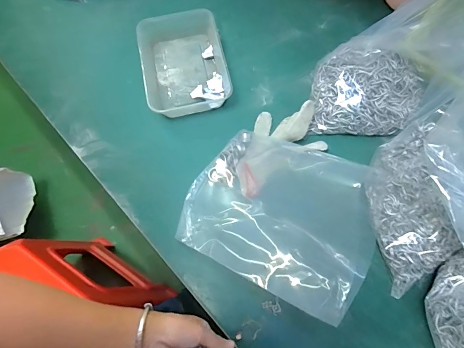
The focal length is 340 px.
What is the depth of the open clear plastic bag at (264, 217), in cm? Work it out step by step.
Opposite edges: (200, 173), (370, 265)
Real size ≈ 28.1 cm
Size in the image = √((370 − 200)² + (265 − 173)²) = 193 px
Distance = focal length × real size / size in the image = 340 × 28.1 / 193 = 49.5 cm
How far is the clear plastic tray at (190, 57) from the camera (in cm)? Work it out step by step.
Opposite edges: (174, 13), (193, 114)
Real size ≈ 19.6 cm
Size in the image = √((193 − 174)² + (114 − 13)²) = 103 px
Distance = focal length × real size / size in the image = 340 × 19.6 / 103 = 64.7 cm
